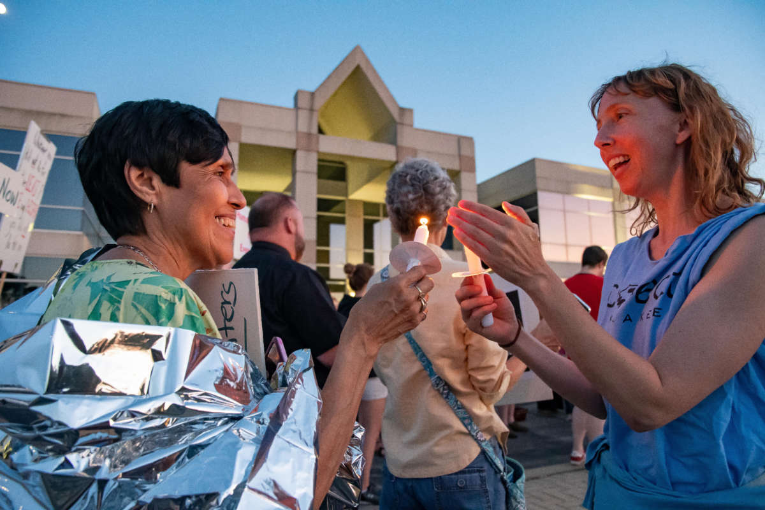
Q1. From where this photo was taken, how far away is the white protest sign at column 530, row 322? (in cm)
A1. Somewhere near 204.3 cm.

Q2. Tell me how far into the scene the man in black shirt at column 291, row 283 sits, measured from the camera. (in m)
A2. Depth: 1.865 m.

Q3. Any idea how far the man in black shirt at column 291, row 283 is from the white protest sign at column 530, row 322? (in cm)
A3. Straight line: 92.2 cm.

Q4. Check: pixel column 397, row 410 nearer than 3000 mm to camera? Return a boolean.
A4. true

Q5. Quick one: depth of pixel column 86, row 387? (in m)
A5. The depth is 0.748 m.

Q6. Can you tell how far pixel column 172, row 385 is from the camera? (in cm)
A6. Looks like 78.1 cm.

